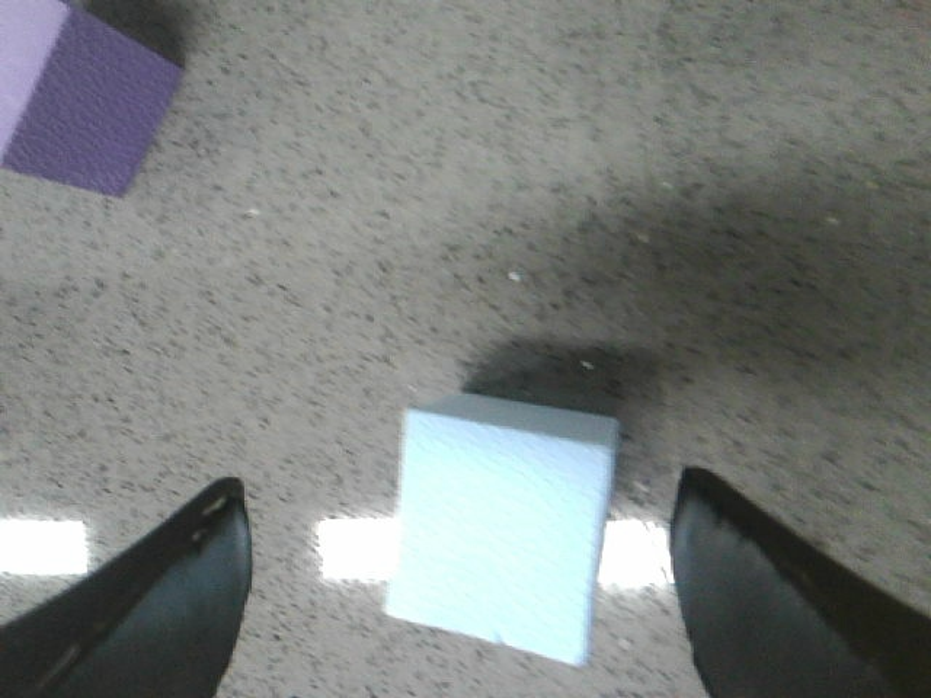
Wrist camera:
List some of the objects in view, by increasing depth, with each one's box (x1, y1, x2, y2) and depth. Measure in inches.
- light blue block: [385, 394, 620, 665]; 8.0 in
- purple block: [0, 0, 180, 195]; 10.3 in

